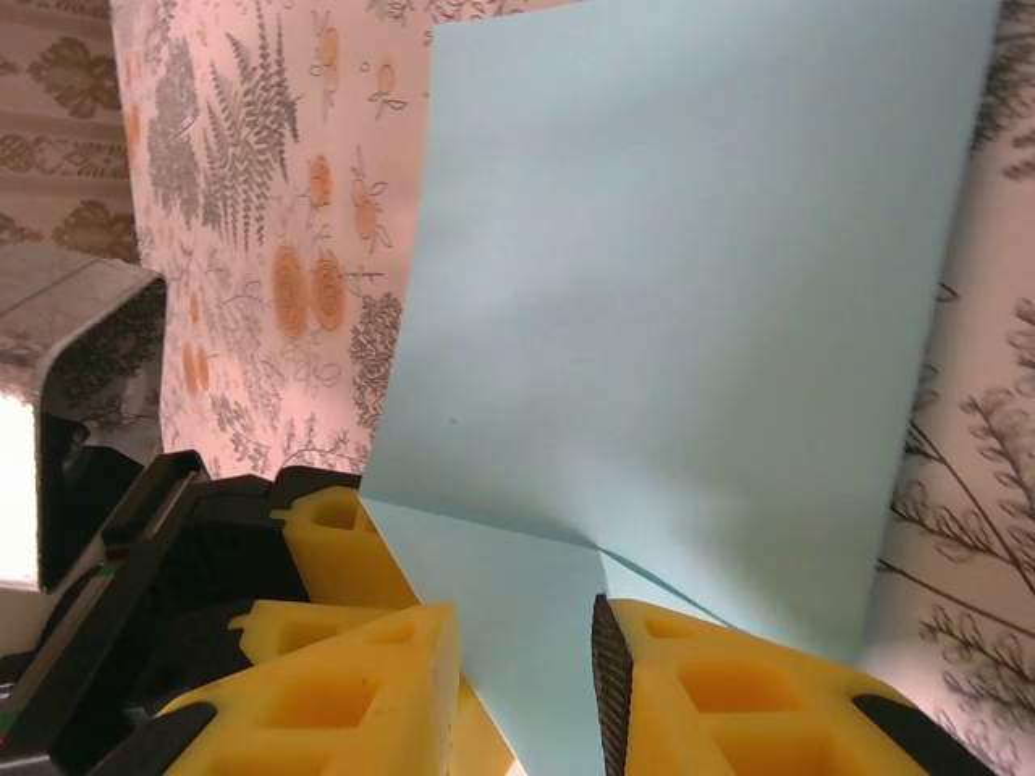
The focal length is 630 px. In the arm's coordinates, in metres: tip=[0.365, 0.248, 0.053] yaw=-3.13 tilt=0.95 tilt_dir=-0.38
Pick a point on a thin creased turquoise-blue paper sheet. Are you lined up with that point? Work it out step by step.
Thin creased turquoise-blue paper sheet: pixel (688, 201)
Going straight down, the gripper lands at: (672, 569)
Gap right in the picture: about 0.002 m
Gap up in the picture: about 0.064 m
Picture right, in the arm's axes = (cos(yaw), sin(yaw)) = (cos(-3.13), sin(-3.13)) = (-1.000, -0.012)
Picture up, in the arm's axes = (-sin(yaw), cos(yaw)) = (0.012, -1.000)
Move = gap right * picture right + gap up * picture up = 0.002 * (-1.000, -0.012) + 0.064 * (0.012, -1.000) = (-0.001, -0.064) m
Target = tip + move = (0.365, 0.248) + (-0.001, -0.064) = (0.364, 0.184) m
Distance to move = sqrt((-0.001)^2 + (-0.064)^2) = 0.064 m
Lined up (within 0.02 m)? 0.064 >= 0.02, so no
